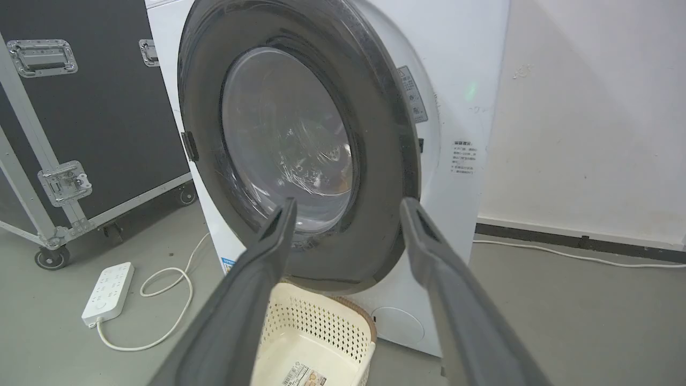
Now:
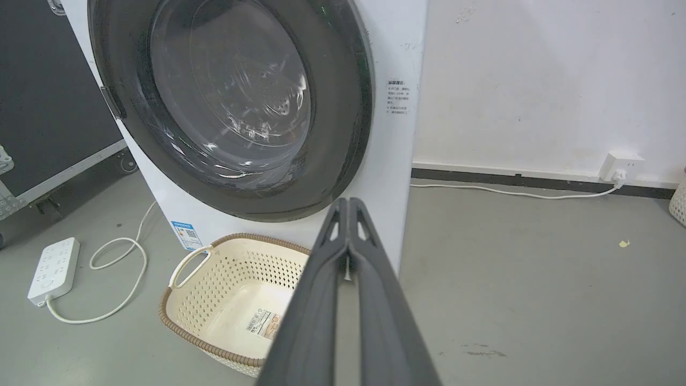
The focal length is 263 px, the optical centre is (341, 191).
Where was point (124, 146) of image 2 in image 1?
[187, 180]
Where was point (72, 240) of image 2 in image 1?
[128, 265]
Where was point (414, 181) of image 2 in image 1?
hidden
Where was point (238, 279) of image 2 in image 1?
[278, 325]
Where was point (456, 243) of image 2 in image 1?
[515, 310]
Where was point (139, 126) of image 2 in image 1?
[208, 169]
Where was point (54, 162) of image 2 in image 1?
[126, 191]
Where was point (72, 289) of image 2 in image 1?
[121, 314]
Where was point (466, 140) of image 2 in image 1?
[524, 195]
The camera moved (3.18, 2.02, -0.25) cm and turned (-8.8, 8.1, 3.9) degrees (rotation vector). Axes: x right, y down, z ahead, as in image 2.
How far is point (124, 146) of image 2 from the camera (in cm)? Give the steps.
In image 1: (187, 180)
Lens distortion: small
Without the rotation = (187, 180) rotated by (8.8, -8.1, -3.9) degrees = (127, 149)
Parallax in x = 127 - 124 = 3 px, too small to triangulate
Depth by eye ≈ 114.4 cm
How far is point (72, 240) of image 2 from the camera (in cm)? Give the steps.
In image 1: (128, 265)
Lens distortion: too large to triangulate
Depth by eye ≈ 82.6 cm
